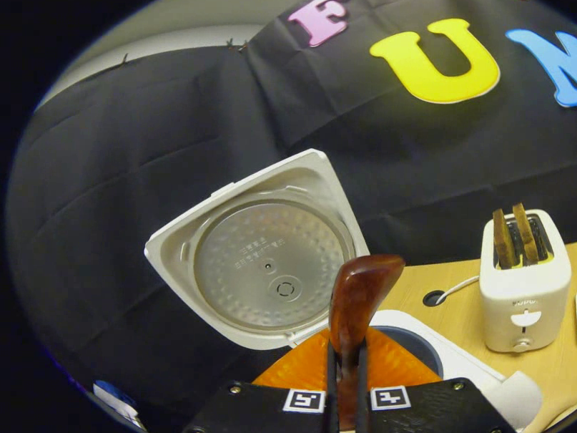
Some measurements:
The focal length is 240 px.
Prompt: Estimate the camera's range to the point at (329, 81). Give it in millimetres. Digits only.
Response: 648

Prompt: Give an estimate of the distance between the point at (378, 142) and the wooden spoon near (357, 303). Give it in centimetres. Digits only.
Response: 64.7

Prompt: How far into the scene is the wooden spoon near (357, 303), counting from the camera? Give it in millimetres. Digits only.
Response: 91

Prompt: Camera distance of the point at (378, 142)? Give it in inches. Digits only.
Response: 24.4

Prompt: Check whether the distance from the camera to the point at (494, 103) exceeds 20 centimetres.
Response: yes

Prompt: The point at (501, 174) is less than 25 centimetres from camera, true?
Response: no

